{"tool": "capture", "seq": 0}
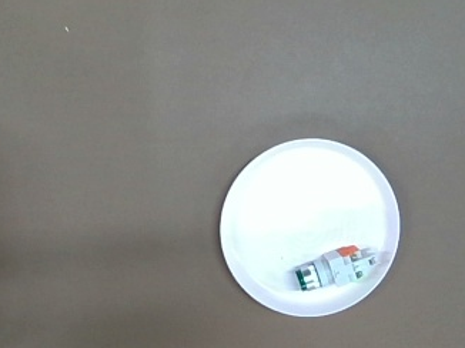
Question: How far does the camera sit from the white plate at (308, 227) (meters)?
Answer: 0.582 meters

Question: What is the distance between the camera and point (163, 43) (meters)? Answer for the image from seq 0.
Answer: 0.576 meters

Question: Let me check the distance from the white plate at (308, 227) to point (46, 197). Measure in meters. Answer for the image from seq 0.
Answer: 0.279 meters

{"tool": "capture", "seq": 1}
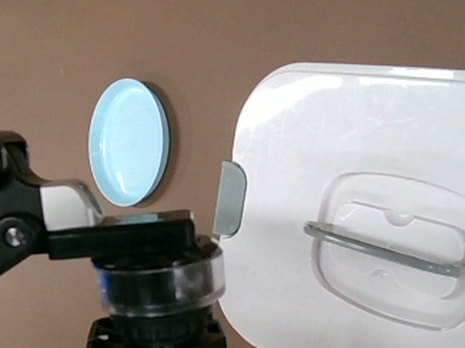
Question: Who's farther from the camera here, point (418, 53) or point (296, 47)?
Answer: Point (296, 47)

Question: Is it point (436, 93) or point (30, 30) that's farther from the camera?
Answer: Point (30, 30)

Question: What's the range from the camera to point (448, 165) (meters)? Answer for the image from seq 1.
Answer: 0.356 meters

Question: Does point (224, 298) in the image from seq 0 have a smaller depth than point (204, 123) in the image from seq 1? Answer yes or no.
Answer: Yes

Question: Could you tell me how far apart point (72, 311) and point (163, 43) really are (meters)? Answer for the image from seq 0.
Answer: 0.299 meters

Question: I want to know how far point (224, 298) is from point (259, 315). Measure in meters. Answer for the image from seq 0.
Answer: 0.042 meters

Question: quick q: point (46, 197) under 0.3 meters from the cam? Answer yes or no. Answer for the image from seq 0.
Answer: No

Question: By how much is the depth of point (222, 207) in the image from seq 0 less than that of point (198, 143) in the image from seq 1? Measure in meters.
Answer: 0.148 meters

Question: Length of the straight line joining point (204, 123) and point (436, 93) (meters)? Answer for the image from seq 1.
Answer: 0.395 meters

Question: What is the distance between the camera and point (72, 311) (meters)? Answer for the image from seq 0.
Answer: 0.583 meters

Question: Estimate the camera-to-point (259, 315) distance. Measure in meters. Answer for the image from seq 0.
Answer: 0.587 meters

